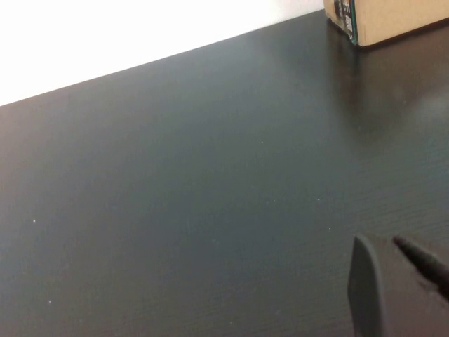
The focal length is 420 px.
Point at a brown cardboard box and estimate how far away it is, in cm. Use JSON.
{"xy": [370, 21], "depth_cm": 42.4}
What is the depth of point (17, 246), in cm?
38.0
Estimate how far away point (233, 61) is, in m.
0.51
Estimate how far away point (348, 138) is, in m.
0.35
